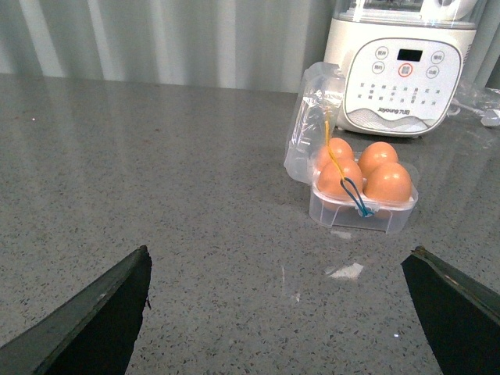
What's the sideways correction so the jaws line up with the box seen at <362, 213>?
96mm right.
How far forward must the end effector still travel before its fingertips draw even with the box seen at <362, 213>?
Approx. 164mm.
